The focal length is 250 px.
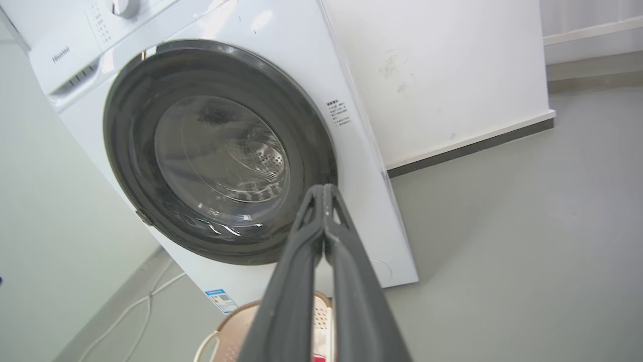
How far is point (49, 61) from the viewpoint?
46.5cm

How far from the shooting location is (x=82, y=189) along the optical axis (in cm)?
111.6

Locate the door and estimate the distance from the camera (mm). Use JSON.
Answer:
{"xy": [131, 151], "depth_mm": 505}

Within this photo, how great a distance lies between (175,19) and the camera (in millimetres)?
400

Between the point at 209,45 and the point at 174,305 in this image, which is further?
the point at 174,305

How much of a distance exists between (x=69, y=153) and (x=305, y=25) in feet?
4.426

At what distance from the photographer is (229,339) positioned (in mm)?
588

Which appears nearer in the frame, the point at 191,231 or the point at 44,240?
the point at 191,231

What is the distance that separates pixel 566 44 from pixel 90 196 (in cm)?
244.4

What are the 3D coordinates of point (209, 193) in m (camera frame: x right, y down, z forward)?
(-0.269, 0.035, 0.605)

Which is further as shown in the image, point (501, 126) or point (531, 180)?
point (501, 126)

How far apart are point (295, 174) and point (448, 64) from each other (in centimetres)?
77.7

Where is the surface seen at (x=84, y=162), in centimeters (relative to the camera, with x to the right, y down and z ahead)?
(-112.3, -7.7, 114.8)

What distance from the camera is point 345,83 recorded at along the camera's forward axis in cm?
40.8

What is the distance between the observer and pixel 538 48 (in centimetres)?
82.2

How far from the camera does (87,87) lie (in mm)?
478

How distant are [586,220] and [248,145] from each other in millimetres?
834

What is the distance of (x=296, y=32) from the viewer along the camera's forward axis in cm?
38.2
